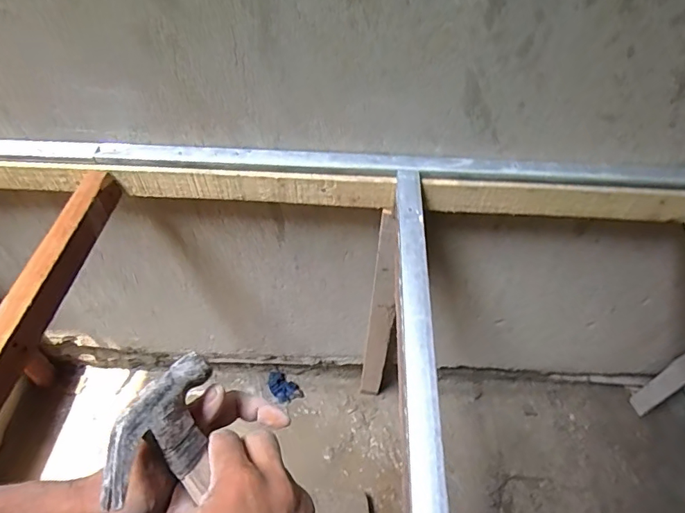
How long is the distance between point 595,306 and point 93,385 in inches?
59.22

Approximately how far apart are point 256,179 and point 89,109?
0.938 feet

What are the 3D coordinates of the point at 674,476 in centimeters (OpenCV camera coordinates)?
(91.0, 60.3, 126.3)

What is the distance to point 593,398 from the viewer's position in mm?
1381

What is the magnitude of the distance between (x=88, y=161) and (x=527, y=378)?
50.70 inches

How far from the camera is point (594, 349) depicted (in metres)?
1.199

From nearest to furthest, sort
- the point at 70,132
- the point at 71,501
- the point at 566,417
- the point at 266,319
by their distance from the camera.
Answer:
1. the point at 71,501
2. the point at 70,132
3. the point at 266,319
4. the point at 566,417

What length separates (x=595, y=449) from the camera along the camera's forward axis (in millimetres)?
1295

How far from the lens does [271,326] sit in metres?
1.232

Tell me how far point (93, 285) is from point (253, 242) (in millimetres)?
514

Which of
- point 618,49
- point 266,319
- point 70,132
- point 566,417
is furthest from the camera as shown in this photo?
point 566,417

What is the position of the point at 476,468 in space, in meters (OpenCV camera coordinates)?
(0.379, 0.601, 1.302)

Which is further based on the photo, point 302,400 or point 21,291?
point 302,400

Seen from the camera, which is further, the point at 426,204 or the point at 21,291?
the point at 426,204

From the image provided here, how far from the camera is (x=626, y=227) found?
84.2 centimetres

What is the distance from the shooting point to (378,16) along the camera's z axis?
1.960 ft

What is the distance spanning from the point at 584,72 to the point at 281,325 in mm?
886

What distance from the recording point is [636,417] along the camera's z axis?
52.54 inches

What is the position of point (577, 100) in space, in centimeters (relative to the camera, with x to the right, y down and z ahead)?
(33.8, -22.4, 66.2)

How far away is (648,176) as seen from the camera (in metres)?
0.723

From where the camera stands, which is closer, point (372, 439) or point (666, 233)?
point (666, 233)

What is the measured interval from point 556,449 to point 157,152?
129.1 cm

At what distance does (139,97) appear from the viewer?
2.364ft
